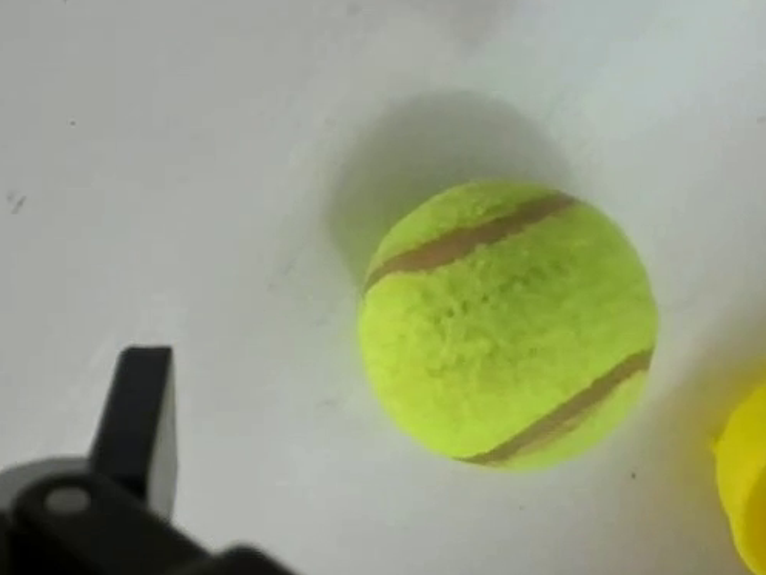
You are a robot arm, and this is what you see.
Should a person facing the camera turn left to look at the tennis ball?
Yes.
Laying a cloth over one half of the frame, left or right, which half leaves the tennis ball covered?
Right.
